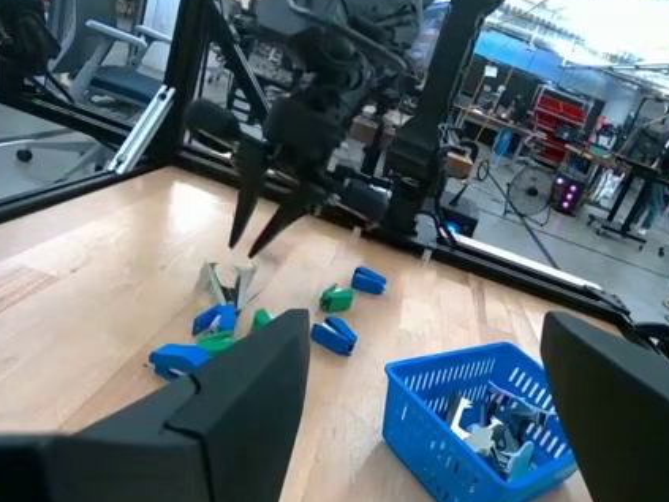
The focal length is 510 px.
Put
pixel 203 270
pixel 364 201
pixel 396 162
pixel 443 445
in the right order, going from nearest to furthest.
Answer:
pixel 443 445 < pixel 364 201 < pixel 203 270 < pixel 396 162

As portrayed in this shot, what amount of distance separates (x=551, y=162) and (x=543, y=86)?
0.67 meters

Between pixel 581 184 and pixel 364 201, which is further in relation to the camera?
pixel 581 184

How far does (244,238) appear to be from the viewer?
62.6 cm

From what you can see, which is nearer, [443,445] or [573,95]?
[443,445]

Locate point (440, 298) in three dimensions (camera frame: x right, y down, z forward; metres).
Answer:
(0.134, 0.060, 0.639)

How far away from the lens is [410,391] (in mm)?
334

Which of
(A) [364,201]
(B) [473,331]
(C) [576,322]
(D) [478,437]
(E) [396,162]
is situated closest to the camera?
(C) [576,322]

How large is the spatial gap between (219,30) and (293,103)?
0.42 metres

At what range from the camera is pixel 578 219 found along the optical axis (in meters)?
4.46

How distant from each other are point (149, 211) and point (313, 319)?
25.2 centimetres

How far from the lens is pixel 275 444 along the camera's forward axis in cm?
8.5

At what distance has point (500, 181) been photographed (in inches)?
167.53

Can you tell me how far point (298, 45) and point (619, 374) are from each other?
1.219ft

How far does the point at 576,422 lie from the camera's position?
8.8 centimetres

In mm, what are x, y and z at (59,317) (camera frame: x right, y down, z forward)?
(-197, 48, 390)

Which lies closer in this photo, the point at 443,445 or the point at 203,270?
the point at 443,445

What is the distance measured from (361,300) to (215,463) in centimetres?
50.7

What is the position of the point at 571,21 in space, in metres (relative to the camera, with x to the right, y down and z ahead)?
(2.021, -1.956, 4.174)

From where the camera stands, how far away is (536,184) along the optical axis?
4.32 meters

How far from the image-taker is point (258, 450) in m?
0.08

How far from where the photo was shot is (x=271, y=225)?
47.4cm

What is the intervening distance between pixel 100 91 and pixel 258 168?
2391mm
